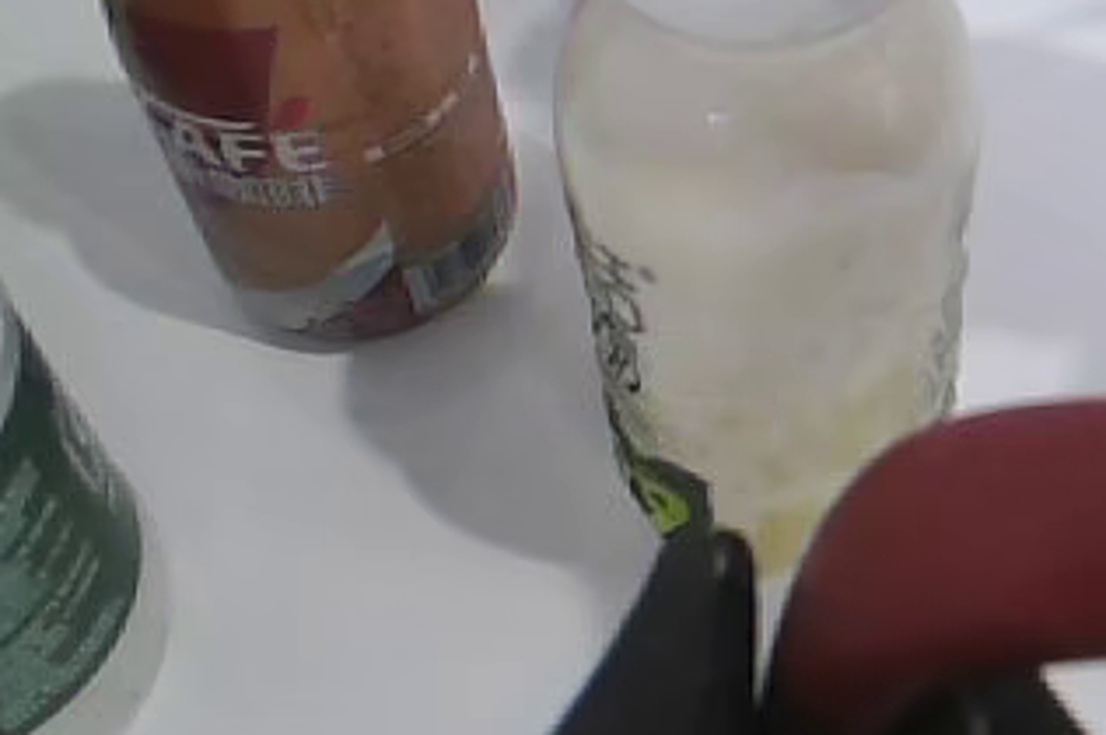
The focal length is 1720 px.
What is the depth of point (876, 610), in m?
0.091
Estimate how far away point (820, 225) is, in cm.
20.5
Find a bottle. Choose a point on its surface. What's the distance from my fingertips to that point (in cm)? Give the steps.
Where the fingertips would meet: pixel (813, 719), depth: about 12.0 cm
Bottle: pixel (761, 78), depth: about 19.4 cm
Forward = object depth - fingertip depth = 19.4 - 12.0 = 7.4 cm
Right of the fingertips: about -0.4 cm
Down from the fingertips: about -5.0 cm
Distance = sqrt(forward^2 + right^2 + down^2) = sqrt(7.4^2 + (-0.4)^2 + (-5.0)^2) = 8.9 cm
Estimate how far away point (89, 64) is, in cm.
36.1
